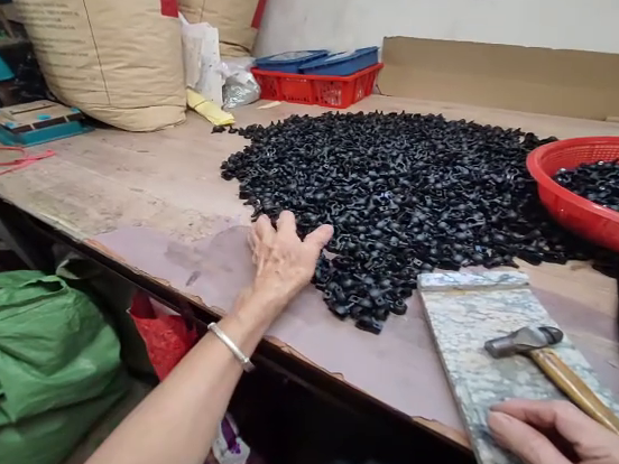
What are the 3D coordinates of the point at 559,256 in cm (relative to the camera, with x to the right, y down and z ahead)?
(29.1, 3.7, 43.0)

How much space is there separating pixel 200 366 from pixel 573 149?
23.59 inches

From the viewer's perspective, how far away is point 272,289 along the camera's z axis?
326mm

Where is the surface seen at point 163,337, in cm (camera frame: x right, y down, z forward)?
(-21.4, 20.0, 52.3)

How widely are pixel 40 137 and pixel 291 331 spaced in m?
0.84

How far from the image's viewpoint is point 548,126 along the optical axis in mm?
797

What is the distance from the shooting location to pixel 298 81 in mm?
906

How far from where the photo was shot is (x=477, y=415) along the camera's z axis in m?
0.27

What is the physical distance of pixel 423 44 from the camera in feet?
2.89

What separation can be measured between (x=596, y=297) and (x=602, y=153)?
31.0cm

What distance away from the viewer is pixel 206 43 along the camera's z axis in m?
0.83

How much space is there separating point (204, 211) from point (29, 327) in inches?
16.87

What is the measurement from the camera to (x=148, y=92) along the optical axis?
0.76 metres

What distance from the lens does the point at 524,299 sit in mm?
362

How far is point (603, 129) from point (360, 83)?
1.925 feet

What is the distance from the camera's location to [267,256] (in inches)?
14.45

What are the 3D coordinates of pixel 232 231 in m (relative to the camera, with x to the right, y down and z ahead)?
(-0.107, -0.001, 0.480)
